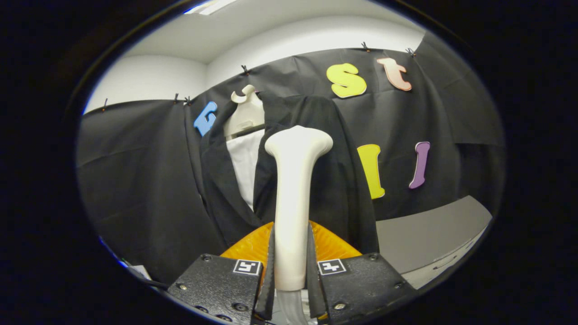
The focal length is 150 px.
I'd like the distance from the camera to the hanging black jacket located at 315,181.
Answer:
0.266 m
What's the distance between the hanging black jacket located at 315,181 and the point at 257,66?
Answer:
0.985 m
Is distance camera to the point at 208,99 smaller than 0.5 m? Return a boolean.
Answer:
false
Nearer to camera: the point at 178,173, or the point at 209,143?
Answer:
the point at 209,143
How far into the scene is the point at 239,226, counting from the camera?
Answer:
0.309 m
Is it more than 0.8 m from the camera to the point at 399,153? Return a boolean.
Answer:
false
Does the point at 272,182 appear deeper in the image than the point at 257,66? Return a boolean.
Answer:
false
